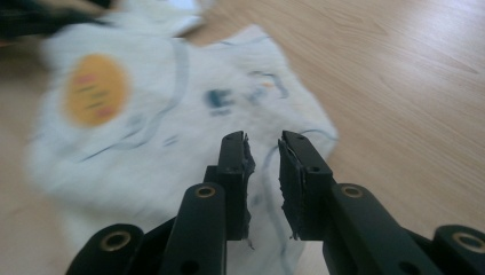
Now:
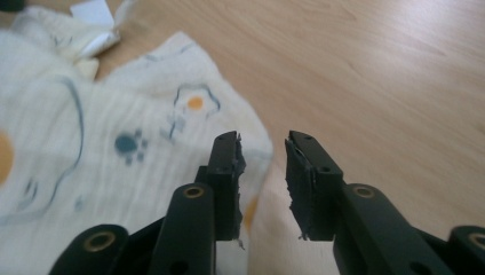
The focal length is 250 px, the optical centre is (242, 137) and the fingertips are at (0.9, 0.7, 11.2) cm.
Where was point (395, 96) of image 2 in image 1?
[425, 111]
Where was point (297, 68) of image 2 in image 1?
[330, 79]
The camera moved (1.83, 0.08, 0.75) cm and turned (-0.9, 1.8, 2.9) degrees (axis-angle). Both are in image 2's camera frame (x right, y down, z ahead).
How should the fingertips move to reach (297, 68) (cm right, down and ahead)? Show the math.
In image 1: (330, 79)
Lens distortion: small
Without the rotation = (330, 79) rotated by (0.9, -1.8, -2.9) degrees = (318, 71)
Shift in x = 318 - 297 = 21 px
Pixels from centre = 318 - 242 = 76 px
Depth = (focal length * move right - pixels from centre * move ahead) / shift = (250 * 1.83 - 76 * 0.75) / 21 = (457.5 - 57) / 21 = 400.5 / 21 = 19.1 cm
Right of the camera = (x - centre x) * depth / focal length = (297 - 242) * 19.1 / 250 = 4.2 cm
Down from the camera = (y - centre y) * depth / focal length = (68 - 137) * 19.1 / 250 = -5.3 cm
From the fingertips = (right, down, depth) - fingertips = (4.2, -5.3, 19.1) - (0.9, 0.7, 11.2) = (3.3, -6.0, 7.9) cm
Between the fingers? no
